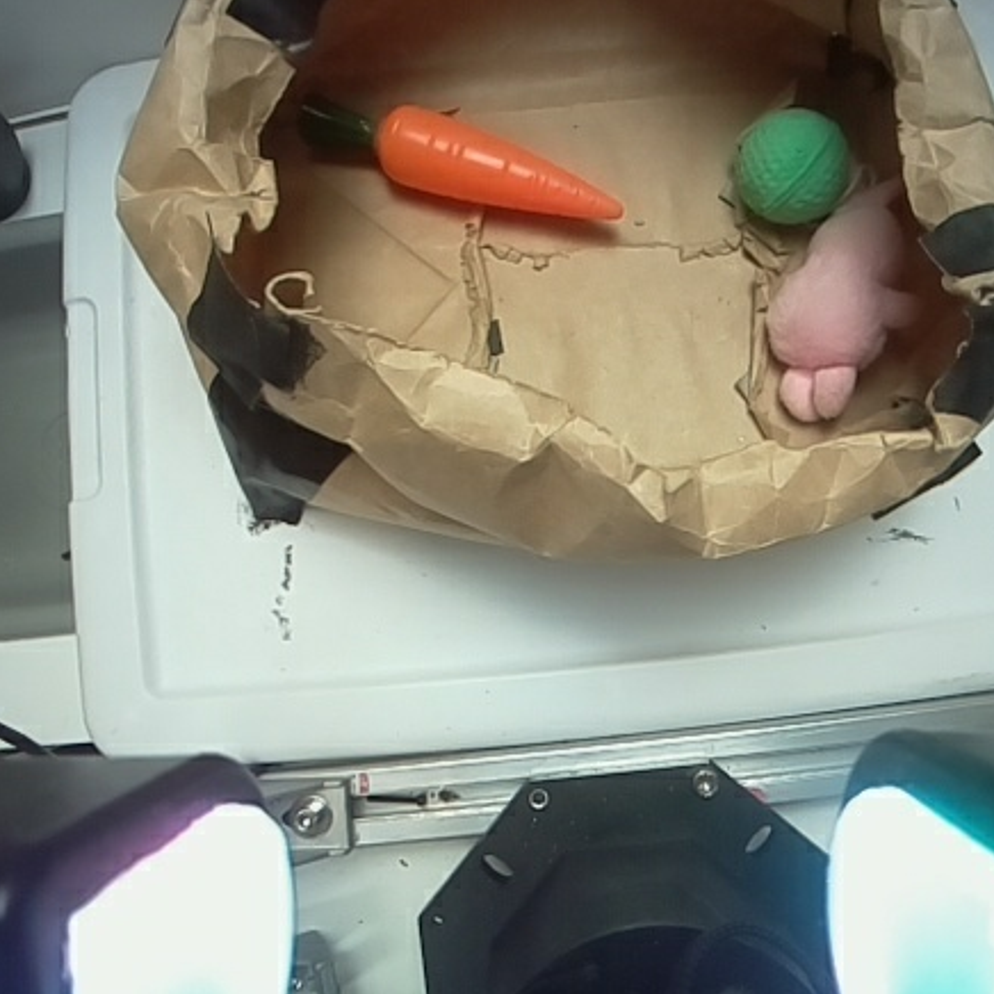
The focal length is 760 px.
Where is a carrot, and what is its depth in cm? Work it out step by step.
Pixel: (489, 160)
Opposite edges: (300, 120), (614, 198)
Apparent span = √((614 − 300)² + (198 − 120)²) = 324 px
Actual span ≈ 12.9 cm
Distance = focal length × actual span ÷ apparent span = 760 × 12.9 ÷ 324 = 30.3 cm
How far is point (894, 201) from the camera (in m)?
0.264
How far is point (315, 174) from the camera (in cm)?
29.8
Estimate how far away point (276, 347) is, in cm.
19.5
